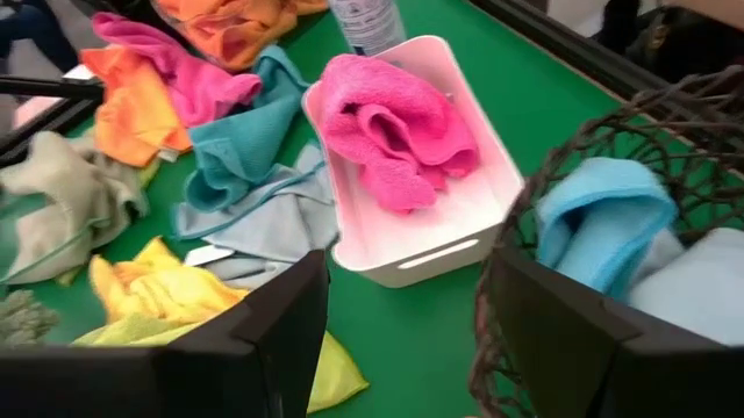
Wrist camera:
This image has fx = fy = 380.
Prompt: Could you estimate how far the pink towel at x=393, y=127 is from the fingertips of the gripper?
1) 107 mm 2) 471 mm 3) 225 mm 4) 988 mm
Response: 3

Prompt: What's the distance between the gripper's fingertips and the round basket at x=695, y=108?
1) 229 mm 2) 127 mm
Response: 1

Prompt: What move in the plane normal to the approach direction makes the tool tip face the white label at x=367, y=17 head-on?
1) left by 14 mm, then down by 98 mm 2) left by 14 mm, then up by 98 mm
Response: 2

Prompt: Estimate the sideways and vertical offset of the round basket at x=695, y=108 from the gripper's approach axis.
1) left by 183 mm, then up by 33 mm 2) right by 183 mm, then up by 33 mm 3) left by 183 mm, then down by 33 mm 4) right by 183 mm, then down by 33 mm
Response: 2

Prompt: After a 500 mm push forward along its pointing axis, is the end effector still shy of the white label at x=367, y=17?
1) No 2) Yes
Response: 1

